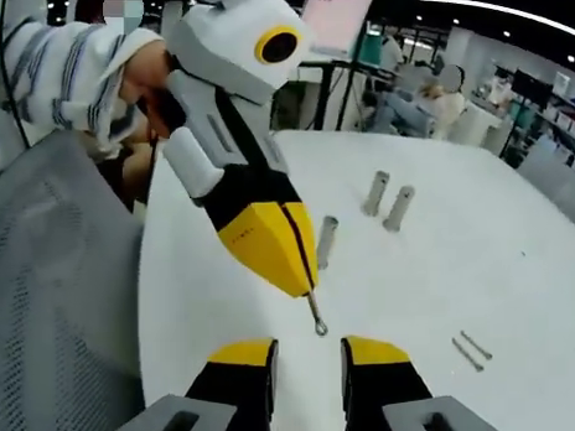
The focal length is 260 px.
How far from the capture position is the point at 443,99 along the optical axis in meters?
1.759

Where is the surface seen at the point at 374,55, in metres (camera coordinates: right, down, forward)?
(0.598, -1.142, 1.533)

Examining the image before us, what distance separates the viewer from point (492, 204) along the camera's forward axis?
463 millimetres

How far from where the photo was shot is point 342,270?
282mm

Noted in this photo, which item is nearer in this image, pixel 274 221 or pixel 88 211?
pixel 274 221

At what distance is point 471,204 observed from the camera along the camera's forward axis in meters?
0.443

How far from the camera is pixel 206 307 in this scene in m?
0.227

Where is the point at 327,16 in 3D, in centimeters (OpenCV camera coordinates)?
(11.3, -61.2, 63.0)

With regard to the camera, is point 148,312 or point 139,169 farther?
point 139,169

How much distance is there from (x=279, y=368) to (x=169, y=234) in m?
0.199

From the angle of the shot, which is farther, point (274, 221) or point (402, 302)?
point (402, 302)

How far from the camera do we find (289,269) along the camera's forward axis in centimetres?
11.3

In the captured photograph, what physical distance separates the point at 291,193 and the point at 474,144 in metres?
3.625

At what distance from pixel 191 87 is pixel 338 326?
0.223 meters

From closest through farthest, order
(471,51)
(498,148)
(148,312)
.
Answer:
1. (148,312)
2. (498,148)
3. (471,51)

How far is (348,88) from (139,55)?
1932 mm

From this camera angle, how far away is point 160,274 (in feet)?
0.812

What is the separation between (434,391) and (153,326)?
263 mm

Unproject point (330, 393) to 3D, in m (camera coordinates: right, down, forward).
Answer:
(0.033, 0.142, 0.174)

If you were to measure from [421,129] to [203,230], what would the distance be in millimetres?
2123

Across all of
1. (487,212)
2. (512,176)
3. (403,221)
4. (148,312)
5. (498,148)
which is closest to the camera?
(148,312)

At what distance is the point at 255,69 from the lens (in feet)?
0.446

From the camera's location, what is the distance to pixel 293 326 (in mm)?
222
